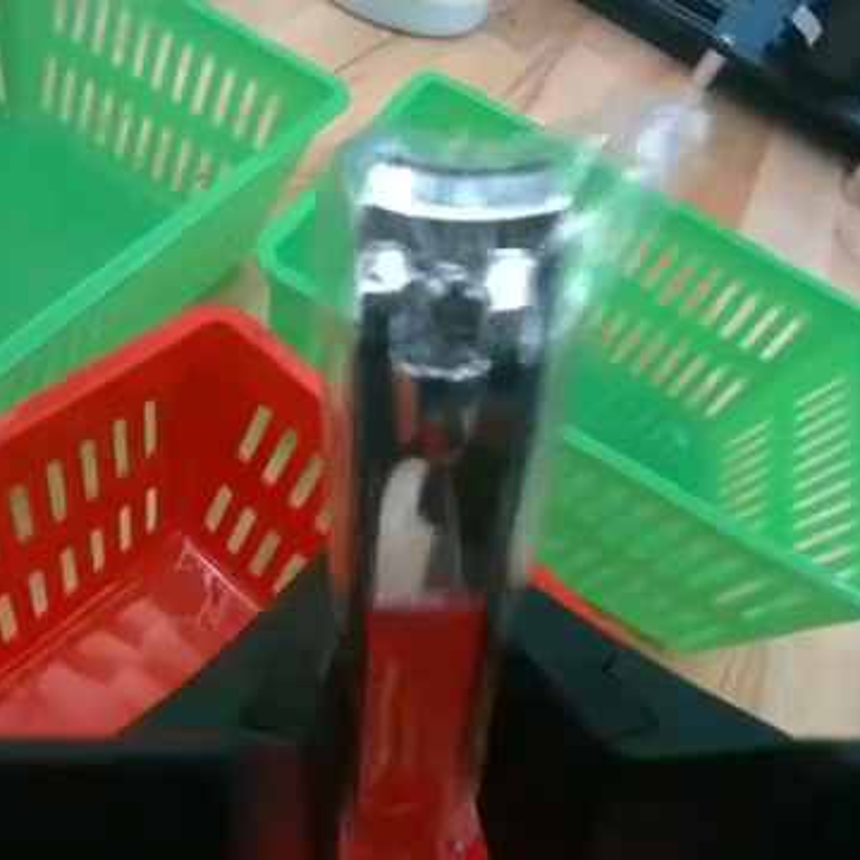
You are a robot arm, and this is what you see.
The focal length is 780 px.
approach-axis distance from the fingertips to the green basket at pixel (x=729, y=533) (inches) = 2
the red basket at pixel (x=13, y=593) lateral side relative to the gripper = left
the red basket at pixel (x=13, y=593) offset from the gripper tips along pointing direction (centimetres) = 2
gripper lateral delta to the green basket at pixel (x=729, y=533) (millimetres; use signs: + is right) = 72
